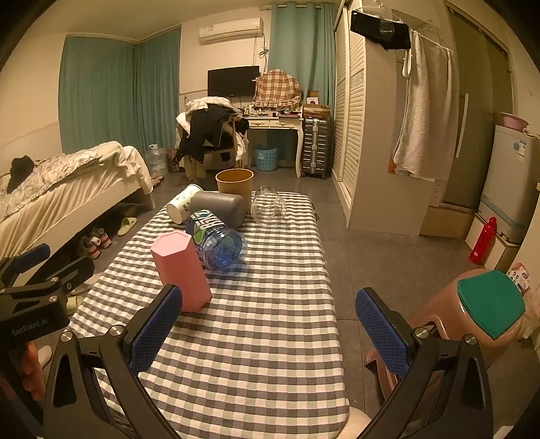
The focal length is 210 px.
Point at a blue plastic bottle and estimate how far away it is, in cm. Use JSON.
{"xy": [222, 247], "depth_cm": 30.1}
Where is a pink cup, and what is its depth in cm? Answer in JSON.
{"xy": [175, 255], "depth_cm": 21.4}
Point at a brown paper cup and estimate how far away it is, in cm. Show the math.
Position in the image: (239, 186)
Edge pixels: (218, 187), (251, 190)
Size in pixels = sqrt((251 - 218)^2 + (190 - 187)^2) = 33 px
True size: about 7.6 cm
Distance from the camera = focal length * true size / size in pixels = 210 * 7.6 / 33 = 48.4 cm
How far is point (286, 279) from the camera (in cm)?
31.0
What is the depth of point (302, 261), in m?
0.345
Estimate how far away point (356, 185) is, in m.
1.251
